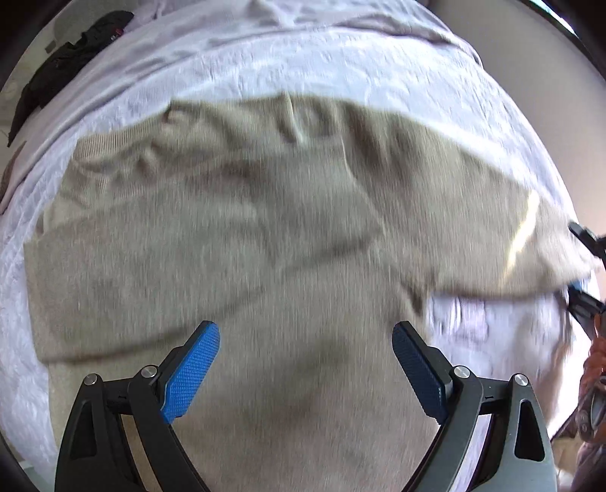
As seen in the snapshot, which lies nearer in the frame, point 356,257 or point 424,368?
point 424,368

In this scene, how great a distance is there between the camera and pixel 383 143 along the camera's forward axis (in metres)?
0.194

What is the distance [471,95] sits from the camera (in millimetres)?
236

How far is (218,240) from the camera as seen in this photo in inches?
6.53

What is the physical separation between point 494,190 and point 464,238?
9.0cm

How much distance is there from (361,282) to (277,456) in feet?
0.491

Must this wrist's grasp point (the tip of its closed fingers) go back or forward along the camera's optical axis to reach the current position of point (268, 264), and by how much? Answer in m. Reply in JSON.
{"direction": "forward", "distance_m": 0.033}

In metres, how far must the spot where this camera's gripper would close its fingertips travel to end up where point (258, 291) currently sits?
0.045

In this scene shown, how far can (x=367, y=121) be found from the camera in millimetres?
201

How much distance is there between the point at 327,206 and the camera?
17.5 centimetres

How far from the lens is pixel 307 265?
16.6 centimetres

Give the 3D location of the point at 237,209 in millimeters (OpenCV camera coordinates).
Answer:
(-51, -38, 172)

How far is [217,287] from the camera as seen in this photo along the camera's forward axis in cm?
15.8

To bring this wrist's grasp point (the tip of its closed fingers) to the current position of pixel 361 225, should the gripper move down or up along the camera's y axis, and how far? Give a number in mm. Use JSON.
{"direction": "up", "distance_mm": 60}

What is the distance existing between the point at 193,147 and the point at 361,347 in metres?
0.221

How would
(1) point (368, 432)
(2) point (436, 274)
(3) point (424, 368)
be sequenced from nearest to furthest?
(3) point (424, 368) < (1) point (368, 432) < (2) point (436, 274)

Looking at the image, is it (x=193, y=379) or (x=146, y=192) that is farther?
(x=146, y=192)

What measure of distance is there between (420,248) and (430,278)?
0.084 feet

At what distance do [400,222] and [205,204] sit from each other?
156 millimetres

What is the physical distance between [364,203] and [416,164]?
0.242 ft

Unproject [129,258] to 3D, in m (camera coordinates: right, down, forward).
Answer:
(-0.149, 0.000, 0.159)

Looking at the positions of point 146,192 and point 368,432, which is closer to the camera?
point 368,432

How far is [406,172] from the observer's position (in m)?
0.184

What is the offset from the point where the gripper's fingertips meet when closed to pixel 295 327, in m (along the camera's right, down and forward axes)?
(-0.005, 0.013, 0.025)

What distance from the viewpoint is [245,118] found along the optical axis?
0.627 feet

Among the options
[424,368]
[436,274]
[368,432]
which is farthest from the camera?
[436,274]

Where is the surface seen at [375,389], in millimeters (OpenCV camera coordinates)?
(53, 97, 147)
